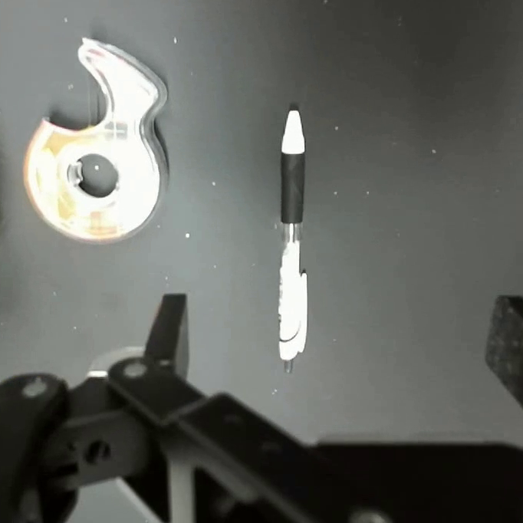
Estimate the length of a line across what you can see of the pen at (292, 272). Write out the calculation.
Real size ~ 14.0 cm
Endpoints: (292, 109), (292, 366)
Apparent size = 366 - 109 = 257 px
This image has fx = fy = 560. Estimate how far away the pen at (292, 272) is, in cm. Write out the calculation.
Depth = focal length * real size / apparent size = 560 * 14.0 / 257 = 30.5 cm
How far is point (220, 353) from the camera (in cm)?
31.2
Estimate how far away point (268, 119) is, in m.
0.27
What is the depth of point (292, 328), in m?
0.30
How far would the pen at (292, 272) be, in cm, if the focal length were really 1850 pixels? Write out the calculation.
Depth = focal length * real size / apparent size = 1850 * 14.0 / 257 = 100.8 cm
